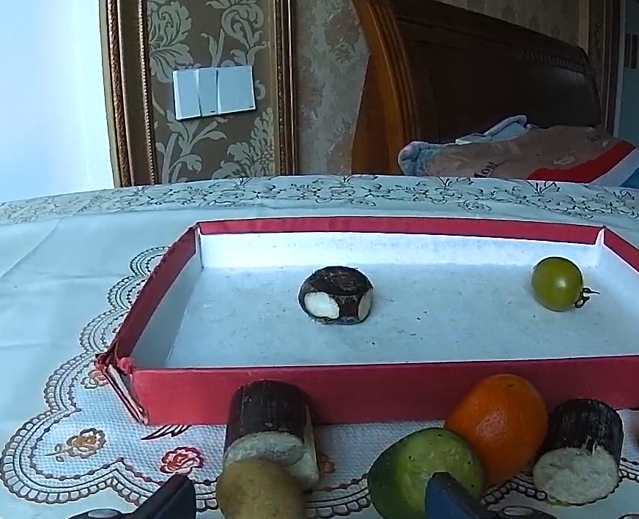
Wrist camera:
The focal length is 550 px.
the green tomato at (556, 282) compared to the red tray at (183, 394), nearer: red tray
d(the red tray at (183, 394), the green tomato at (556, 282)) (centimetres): 23.0
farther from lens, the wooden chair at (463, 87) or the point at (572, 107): point at (572, 107)
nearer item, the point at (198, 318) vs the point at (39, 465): point at (39, 465)
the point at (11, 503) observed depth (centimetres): 17.6
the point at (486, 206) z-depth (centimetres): 55.7
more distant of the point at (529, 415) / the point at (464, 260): point at (464, 260)
